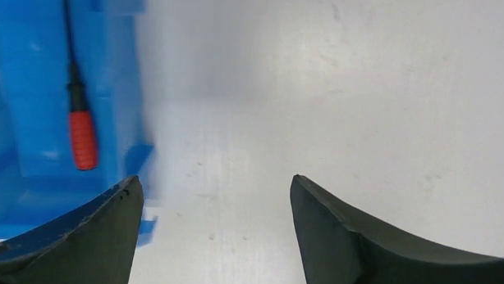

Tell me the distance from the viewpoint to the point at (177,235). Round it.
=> 15 inches
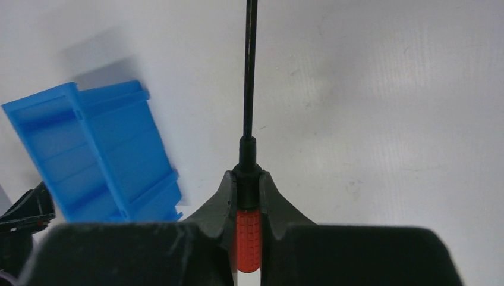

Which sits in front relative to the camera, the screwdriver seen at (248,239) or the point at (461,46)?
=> The screwdriver seen at (248,239)
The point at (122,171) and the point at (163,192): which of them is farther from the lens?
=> The point at (163,192)
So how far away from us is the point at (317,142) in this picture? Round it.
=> 12 inches
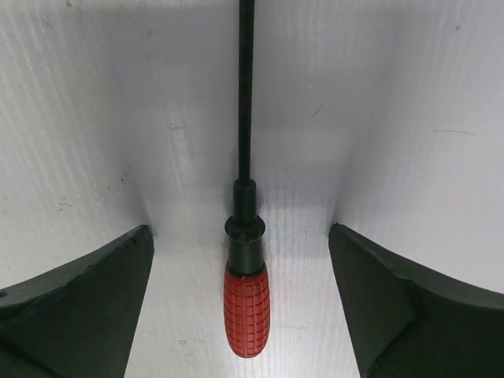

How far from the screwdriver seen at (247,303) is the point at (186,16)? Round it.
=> 5 inches
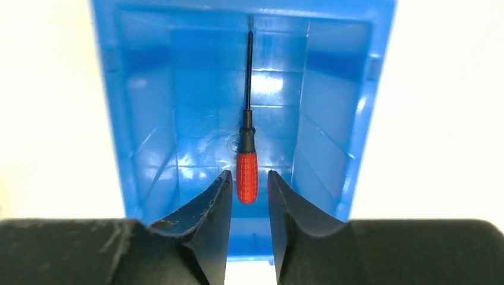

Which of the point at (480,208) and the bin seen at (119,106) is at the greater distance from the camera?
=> The point at (480,208)
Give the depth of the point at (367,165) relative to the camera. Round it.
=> 11 inches
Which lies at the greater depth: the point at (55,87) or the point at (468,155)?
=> The point at (468,155)
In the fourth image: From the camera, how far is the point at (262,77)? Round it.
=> 10 inches
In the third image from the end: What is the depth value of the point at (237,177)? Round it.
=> 5 inches
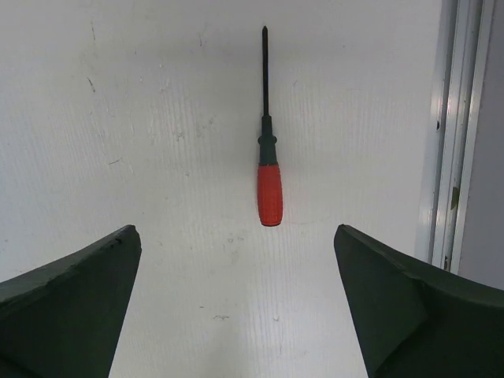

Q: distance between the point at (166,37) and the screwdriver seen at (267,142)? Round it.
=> 5 inches
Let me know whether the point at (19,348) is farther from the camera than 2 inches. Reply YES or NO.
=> YES
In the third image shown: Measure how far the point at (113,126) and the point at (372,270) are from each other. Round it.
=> 4 inches
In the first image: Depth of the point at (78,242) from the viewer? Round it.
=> 3 inches
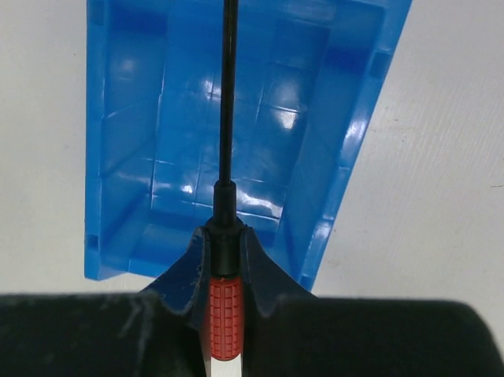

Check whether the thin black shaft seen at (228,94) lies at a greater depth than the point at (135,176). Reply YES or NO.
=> NO
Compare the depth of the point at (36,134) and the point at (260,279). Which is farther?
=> The point at (36,134)
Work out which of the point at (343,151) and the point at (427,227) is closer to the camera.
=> The point at (343,151)
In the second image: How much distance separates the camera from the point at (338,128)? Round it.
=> 12 inches
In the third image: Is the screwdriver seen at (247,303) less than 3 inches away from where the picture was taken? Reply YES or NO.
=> NO
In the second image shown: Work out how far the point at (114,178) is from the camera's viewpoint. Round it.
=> 13 inches
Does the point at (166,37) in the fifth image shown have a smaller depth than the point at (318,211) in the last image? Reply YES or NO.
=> NO
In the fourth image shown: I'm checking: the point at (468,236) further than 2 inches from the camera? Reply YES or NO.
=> NO
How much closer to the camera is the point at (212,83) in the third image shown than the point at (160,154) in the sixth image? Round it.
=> 7 inches
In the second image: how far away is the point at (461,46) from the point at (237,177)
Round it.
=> 10 inches
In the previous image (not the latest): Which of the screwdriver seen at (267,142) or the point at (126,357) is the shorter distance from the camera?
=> The screwdriver seen at (267,142)
